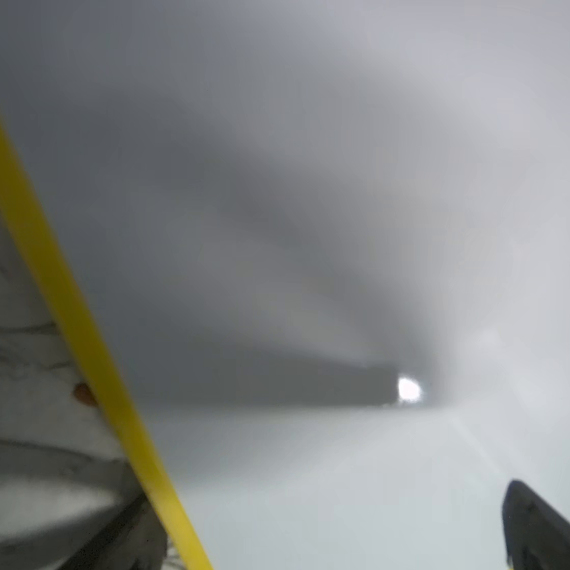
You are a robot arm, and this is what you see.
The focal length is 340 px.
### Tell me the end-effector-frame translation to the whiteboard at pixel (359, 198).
right: 0.6 cm, then up: 7.3 cm, then forward: 2.1 cm

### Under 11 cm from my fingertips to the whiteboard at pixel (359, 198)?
yes

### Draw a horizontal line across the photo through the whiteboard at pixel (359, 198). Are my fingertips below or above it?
below

